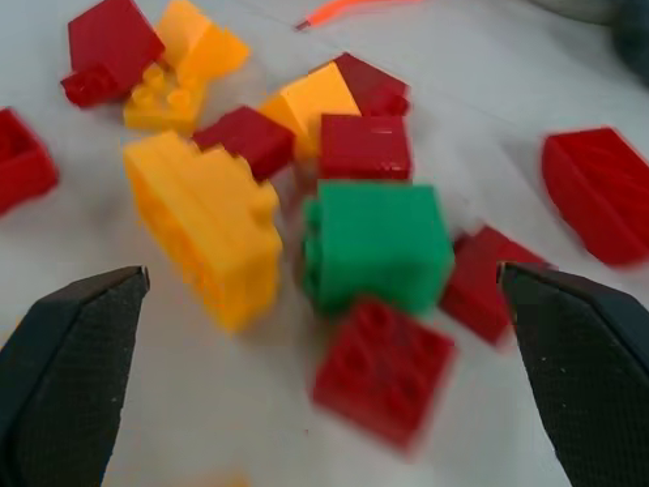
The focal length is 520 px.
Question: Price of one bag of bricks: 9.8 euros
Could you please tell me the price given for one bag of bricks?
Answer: One bag of bricks is priced at 9.8 euros.

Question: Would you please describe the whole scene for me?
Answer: Toy building bricks in several colours are scattered over a pale, whitish surface, with some of them clustered together near the middle. Two dark gripper fingers come in from the left and right edges of the view. Part of a thin orange object with a dark tip can be seen at the top.

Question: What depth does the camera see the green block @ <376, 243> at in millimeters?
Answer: 156 millimetres

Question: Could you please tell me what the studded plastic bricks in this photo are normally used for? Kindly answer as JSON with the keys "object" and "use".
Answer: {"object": "studded plastic bricks", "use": "fitting together to build toy structures and models"}

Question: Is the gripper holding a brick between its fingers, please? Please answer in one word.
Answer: No

